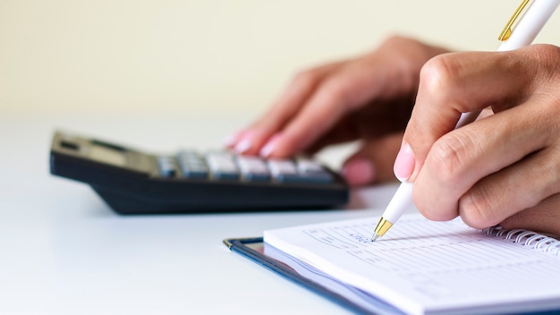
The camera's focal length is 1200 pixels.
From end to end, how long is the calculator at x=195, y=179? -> 14.4 cm
